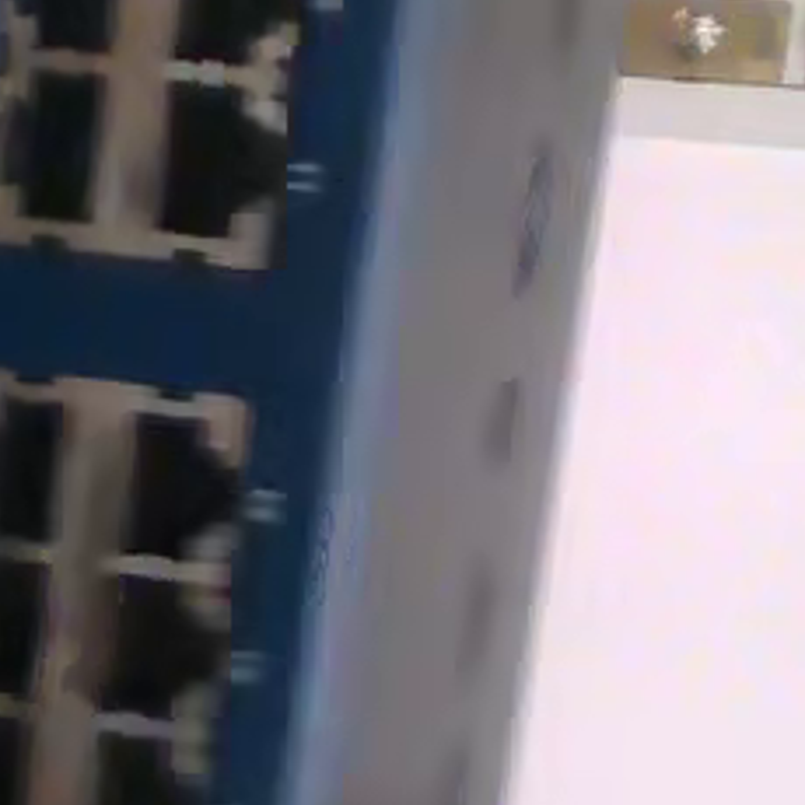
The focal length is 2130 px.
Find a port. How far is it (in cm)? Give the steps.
Location: (225, 155)
Opposite edges: (218, 237), (228, 87)
Size in pixels = sqrt((228 - 218)^2 + (237 - 87)^2) = 150 px
Actual size ≈ 1.2 cm
Depth = focal length * actual size / size in pixels = 2130 * 1.2 / 150 = 17.0 cm
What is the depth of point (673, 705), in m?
3.041
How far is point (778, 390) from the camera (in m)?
3.138
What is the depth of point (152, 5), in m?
0.179
